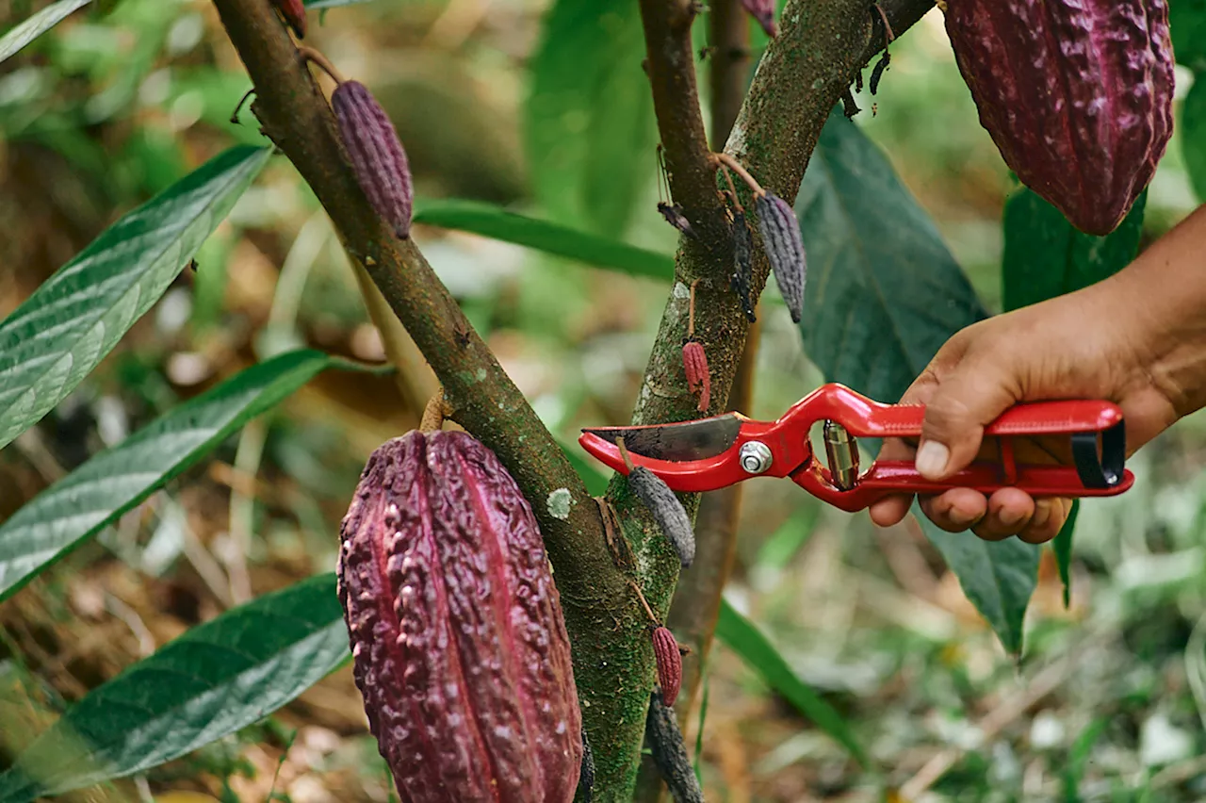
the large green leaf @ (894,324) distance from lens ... 76.9 centimeters
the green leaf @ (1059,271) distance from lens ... 76.6 centimeters
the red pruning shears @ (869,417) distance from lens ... 59.1 centimeters
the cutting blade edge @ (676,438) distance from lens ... 60.4 centimeters
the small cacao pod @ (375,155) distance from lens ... 52.0 centimeters
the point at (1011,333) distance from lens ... 60.5 centimeters
